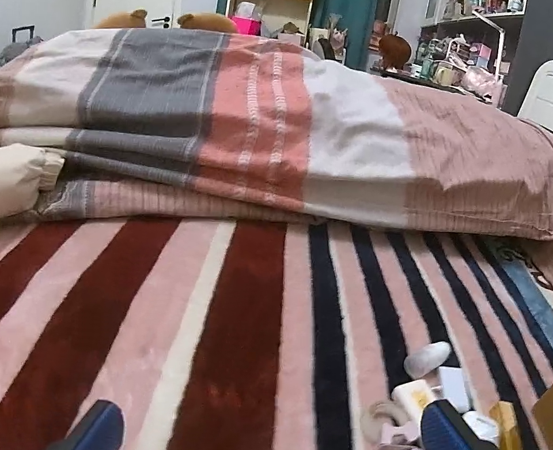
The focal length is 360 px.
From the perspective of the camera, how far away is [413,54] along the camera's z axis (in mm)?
2459

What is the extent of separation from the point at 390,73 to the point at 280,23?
0.985 meters

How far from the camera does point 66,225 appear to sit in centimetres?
42.7

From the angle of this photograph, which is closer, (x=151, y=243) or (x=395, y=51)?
(x=151, y=243)

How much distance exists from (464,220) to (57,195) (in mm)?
619

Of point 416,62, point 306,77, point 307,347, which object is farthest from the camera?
point 416,62

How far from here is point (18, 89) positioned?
1.409 feet

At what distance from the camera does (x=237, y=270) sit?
40.3 centimetres

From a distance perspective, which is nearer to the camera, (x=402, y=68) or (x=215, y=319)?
(x=215, y=319)

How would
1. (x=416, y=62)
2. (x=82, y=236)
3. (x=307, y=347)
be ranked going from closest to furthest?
(x=307, y=347), (x=82, y=236), (x=416, y=62)

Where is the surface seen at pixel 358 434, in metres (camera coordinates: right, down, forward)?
(0.066, 0.160, 0.236)

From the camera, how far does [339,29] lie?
241.8 centimetres

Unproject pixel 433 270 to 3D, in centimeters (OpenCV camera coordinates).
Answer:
(23.6, 6.1, 49.3)

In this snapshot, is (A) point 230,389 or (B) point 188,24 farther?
(B) point 188,24

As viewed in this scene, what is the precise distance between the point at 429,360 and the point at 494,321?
17.9 centimetres

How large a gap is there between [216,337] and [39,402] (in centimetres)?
16.9

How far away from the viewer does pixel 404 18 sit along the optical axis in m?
2.468

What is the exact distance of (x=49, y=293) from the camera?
1.014 ft

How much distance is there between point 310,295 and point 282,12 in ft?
8.864

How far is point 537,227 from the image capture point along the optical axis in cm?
52.7

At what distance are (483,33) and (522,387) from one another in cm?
211.4

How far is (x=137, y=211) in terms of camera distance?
1.522ft

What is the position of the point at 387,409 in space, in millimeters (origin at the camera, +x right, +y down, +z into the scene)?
(95, 150, 255)
